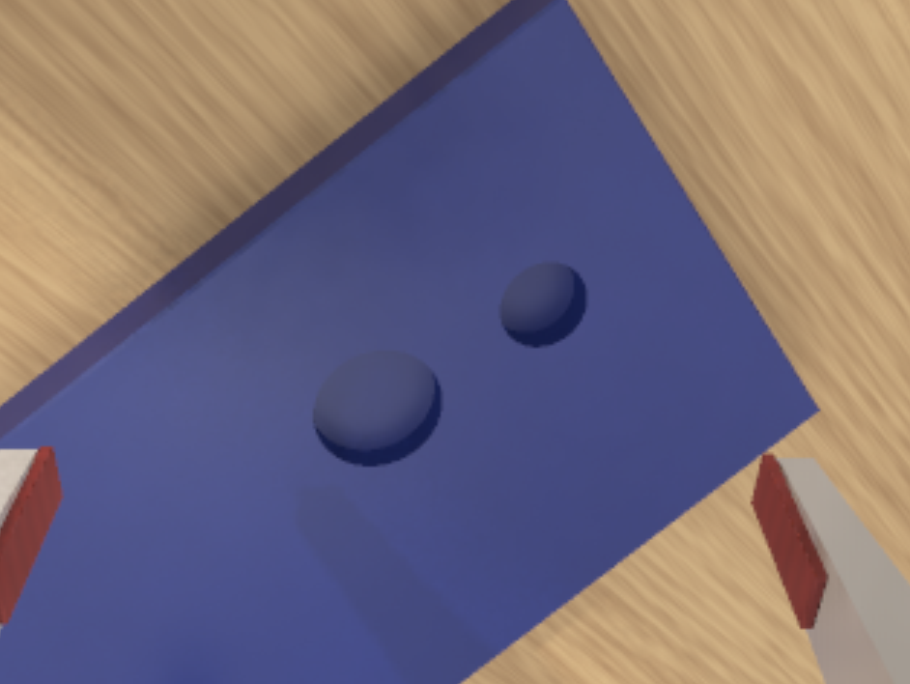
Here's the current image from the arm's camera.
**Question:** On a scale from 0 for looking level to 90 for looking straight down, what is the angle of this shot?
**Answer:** 60 degrees

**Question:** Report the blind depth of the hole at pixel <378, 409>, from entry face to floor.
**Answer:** 0.004 meters

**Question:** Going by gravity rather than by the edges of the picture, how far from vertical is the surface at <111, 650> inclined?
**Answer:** 90 degrees

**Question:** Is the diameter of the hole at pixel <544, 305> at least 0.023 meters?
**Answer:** no

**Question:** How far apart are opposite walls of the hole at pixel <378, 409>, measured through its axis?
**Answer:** 0.018 meters

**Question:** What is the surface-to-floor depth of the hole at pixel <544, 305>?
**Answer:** 0.005 meters

